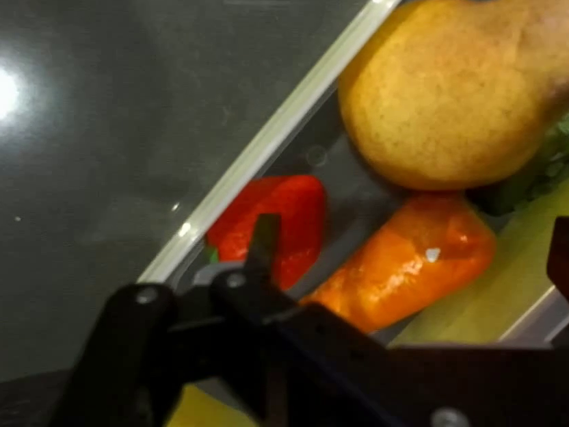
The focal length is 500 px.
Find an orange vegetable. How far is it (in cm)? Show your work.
Pixel: (410, 263)
Edges: (373, 234), (438, 300)
Size in pixels = sqrt((438 - 373)^2 + (300 - 234)^2) = 93 px
Physical size: about 3.5 cm
Distance = focal length * physical size / size in pixels = 500 * 3.5 / 93 = 18.8 cm
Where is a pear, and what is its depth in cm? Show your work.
Pixel: (455, 84)
Edges: (483, 1), (501, 178)
Size in pixels = sqrt((501 - 483)^2 + (178 - 1)^2) = 178 px
Physical size: about 5.4 cm
Distance = focal length * physical size / size in pixels = 500 * 5.4 / 178 = 15.2 cm
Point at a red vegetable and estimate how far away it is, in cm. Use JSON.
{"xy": [303, 222], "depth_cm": 20.0}
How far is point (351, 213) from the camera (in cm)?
21.8
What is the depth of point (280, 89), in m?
0.203
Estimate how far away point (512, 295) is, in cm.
18.5
